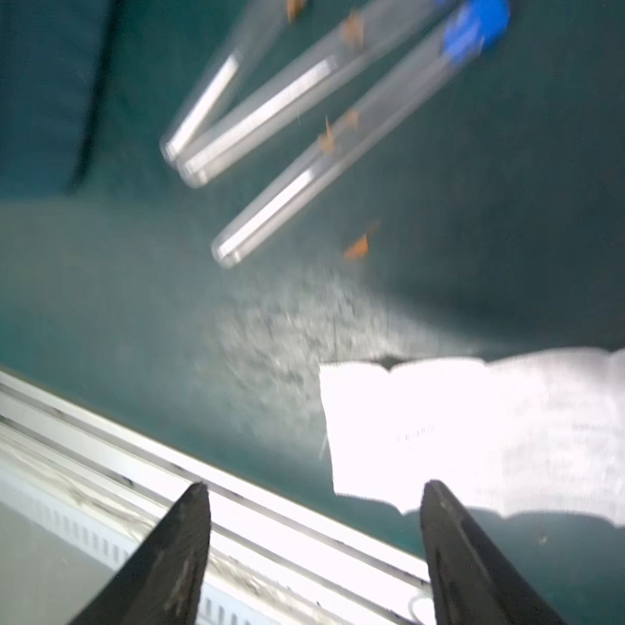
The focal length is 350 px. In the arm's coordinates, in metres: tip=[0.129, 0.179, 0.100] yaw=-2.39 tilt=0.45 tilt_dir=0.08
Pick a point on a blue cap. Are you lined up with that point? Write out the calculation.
Blue cap: pixel (480, 20)
Where the gripper would land: (375, 377)
Offset right in the image ≈ 0.036 m
Offset up in the image ≈ 0.144 m
Image right, in the arm's axes = (cos(yaw), sin(yaw)) = (cos(-2.39), sin(-2.39)) = (-0.731, -0.683)
Image up, in the arm's axes = (-sin(yaw), cos(yaw)) = (0.683, -0.731)
Move = offset right · image right + offset up · image up = 0.036 · (-0.731, -0.683) + 0.144 · (0.683, -0.731) = (0.072, -0.130) m
Target = tip + move = (0.129, 0.179) + (0.072, -0.130) = (0.201, 0.049) m
Distance to move = √(0.072² + (-0.130)²) = 0.149 m
Lined up (within 0.02 m)? 0.149 ≥ 0.02, so no
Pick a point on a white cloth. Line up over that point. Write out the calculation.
White cloth: pixel (623, 437)
Where the gripper would land: (375, 377)
Offset right in the image ≈ 0.104 m
Offset up in the image ≈ -0.011 m
Image right, in the arm's axes = (cos(yaw), sin(yaw)) = (cos(-2.39), sin(-2.39)) = (-0.731, -0.683)
Image up, in the arm's axes = (-sin(yaw), cos(yaw)) = (0.683, -0.731)
Move = offset right · image right + offset up · image up = 0.104 · (-0.731, -0.683) + (-0.011) · (0.683, -0.731) = (-0.084, -0.063) m
Target = tip + move = (0.129, 0.179) + (-0.084, -0.063) = (0.045, 0.116) m
Distance to move = √((-0.084)² + (-0.063)²) = 0.105 m
Lined up before moving (within 0.02 m)? 0.105 ≥ 0.02, so no
